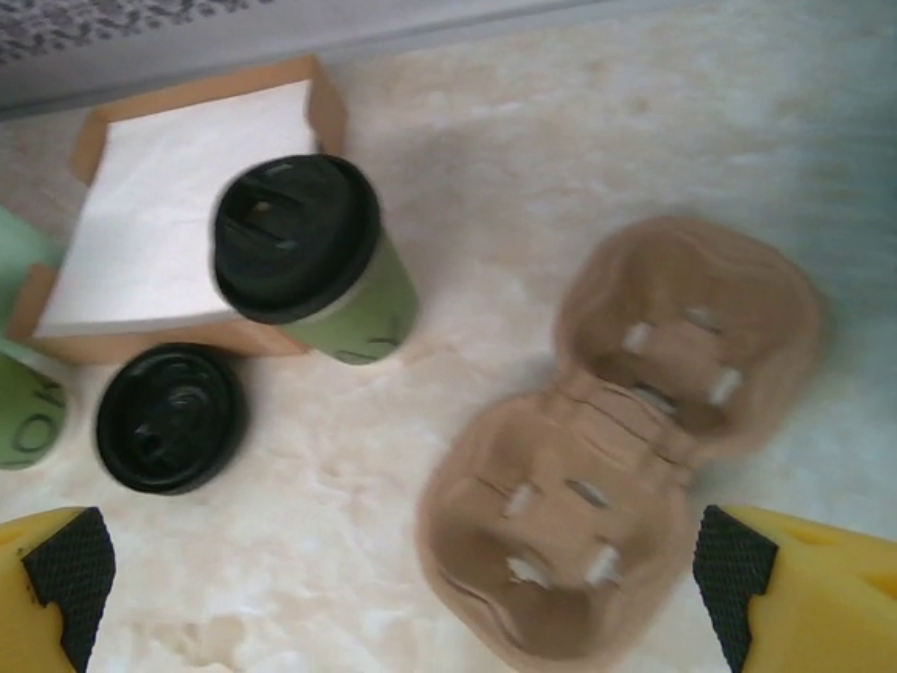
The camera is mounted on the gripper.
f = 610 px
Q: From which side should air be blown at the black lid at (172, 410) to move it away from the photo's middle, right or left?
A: Right.
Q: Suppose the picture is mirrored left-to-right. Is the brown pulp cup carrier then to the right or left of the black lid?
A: Left.
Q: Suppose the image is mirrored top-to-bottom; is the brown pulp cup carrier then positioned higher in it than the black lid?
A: Yes.
